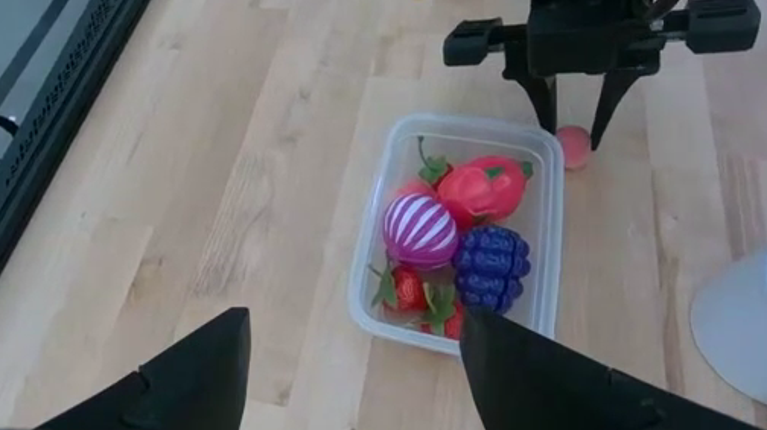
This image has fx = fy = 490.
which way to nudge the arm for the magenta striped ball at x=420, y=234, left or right right
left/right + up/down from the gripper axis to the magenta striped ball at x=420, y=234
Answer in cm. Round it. right 6; down 5
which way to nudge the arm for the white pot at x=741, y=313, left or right right
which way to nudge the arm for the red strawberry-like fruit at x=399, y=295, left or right right
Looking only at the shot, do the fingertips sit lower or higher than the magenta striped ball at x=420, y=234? lower
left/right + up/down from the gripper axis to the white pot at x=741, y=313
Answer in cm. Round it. right 24; down 8
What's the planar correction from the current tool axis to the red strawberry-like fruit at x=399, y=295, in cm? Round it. right 5; down 9
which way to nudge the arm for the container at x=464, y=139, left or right right
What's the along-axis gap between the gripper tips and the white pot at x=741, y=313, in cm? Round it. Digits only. 16
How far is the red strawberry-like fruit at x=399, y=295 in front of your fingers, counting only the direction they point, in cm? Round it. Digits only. 20
